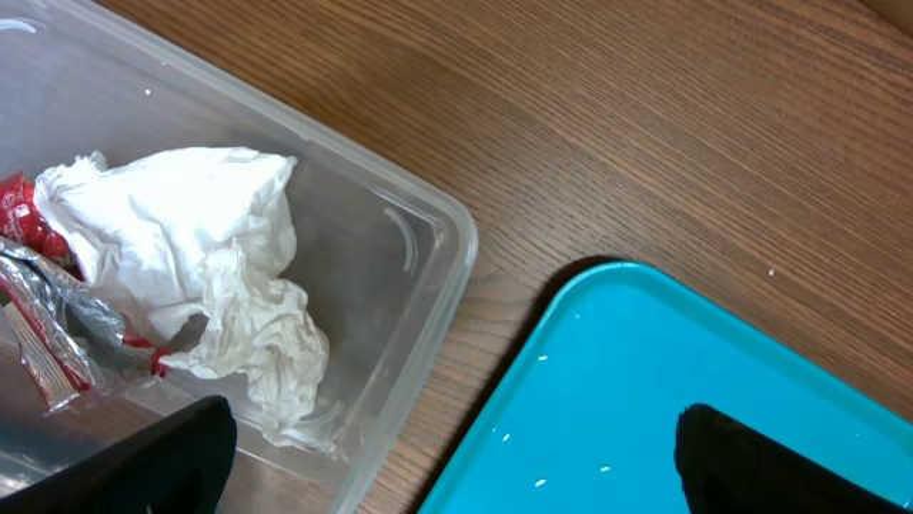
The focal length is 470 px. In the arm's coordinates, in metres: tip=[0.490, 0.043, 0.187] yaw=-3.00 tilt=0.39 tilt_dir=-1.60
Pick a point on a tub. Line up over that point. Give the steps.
Tub: pixel (430, 271)
Spot straight below the gripper: (439, 325)
Error right in the image ≈ -0.002 m
Error up in the image ≈ 0.011 m
Image right, in the arm's axes = (cos(yaw), sin(yaw)) = (cos(-3.00), sin(-3.00)) = (-0.990, -0.141)
Image up, in the arm's axes = (-sin(yaw), cos(yaw)) = (0.141, -0.990)
Move = error right · image right + error up · image up = -0.002 · (-0.990, -0.141) + 0.011 · (0.141, -0.990) = (0.004, -0.011) m
Target = tip + move = (0.490, 0.043) + (0.004, -0.011) = (0.494, 0.032) m
Distance to move = √(0.004² + (-0.011)²) = 0.012 m
Lined up to begin with (within 0.02 m)? 0.012 < 0.02, so yes
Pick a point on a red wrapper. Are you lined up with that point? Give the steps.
Red wrapper: pixel (22, 214)
Spot straight below the gripper: (439, 325)
Error right in the image ≈ -0.207 m
Error up in the image ≈ 0.043 m
Image right, in the arm's axes = (cos(yaw), sin(yaw)) = (cos(-3.00), sin(-3.00)) = (-0.990, -0.141)
Image up, in the arm's axes = (-sin(yaw), cos(yaw)) = (0.141, -0.990)
Move = error right · image right + error up · image up = -0.207 · (-0.990, -0.141) + 0.043 · (0.141, -0.990) = (0.211, -0.013) m
Target = tip + move = (0.490, 0.043) + (0.211, -0.013) = (0.701, 0.030) m
Distance to move = √(0.211² + (-0.013)²) = 0.211 m
Lined up (within 0.02 m)? 0.211 ≥ 0.02, so no
